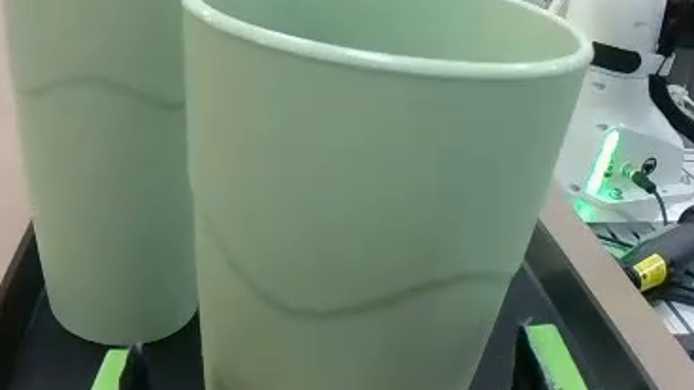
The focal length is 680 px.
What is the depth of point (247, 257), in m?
0.129
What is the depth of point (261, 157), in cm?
11.7
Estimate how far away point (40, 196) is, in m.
0.227
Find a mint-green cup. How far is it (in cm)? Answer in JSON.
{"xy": [361, 97], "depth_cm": 10.6}
